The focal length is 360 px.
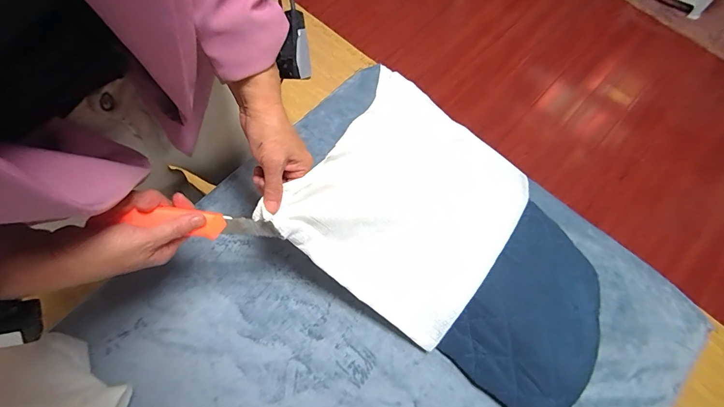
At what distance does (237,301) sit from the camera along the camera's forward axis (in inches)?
19.79

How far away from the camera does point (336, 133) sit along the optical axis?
1.989 feet

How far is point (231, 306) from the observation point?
1.640 feet

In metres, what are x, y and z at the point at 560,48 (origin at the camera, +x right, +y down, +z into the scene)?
(1.015, -0.795, 1.816)

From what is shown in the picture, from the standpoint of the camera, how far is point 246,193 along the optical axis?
0.56 m

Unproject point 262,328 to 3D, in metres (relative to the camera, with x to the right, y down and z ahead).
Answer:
(-0.137, 0.172, 0.490)

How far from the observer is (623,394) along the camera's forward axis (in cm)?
47.7

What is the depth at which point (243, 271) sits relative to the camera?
52.0 cm

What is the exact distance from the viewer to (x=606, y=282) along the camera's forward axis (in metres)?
0.53

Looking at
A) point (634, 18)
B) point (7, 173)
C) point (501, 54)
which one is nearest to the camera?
point (7, 173)

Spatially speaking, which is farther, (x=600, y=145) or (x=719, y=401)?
(x=600, y=145)

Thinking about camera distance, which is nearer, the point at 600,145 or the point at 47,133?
the point at 47,133

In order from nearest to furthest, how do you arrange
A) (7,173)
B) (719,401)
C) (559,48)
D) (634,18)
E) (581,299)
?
1. (7,173)
2. (581,299)
3. (719,401)
4. (634,18)
5. (559,48)

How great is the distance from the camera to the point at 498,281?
48.0cm

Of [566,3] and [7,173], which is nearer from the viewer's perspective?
[7,173]

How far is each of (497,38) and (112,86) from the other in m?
2.13

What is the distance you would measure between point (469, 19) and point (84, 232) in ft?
7.47

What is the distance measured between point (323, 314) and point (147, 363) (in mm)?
238

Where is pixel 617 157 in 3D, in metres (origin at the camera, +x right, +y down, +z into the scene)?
(1.402, -0.250, 1.945)

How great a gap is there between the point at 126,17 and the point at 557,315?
0.53m

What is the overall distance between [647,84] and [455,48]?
1.02 m

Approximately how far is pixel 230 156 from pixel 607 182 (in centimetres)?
215.0

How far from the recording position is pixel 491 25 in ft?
6.59
